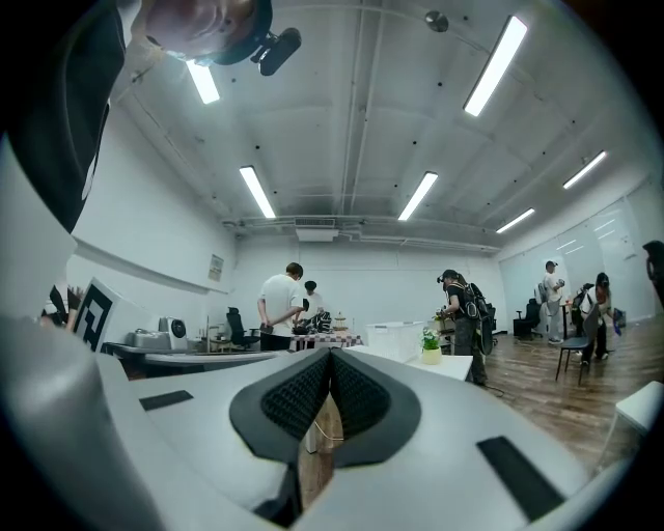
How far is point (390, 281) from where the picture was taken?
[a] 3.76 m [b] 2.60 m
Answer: [a]
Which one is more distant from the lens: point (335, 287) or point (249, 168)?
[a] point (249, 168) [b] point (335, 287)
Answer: [b]
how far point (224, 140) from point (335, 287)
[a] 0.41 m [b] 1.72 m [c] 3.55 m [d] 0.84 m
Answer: [c]
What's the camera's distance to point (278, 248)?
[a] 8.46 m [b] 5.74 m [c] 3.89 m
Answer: [c]
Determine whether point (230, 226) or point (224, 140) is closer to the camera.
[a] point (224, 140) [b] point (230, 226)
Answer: [a]
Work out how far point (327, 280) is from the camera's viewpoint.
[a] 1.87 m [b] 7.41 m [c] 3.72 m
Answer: [c]
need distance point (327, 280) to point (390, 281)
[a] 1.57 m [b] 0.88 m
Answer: [a]
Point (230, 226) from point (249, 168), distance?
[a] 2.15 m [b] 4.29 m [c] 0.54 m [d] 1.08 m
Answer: [a]
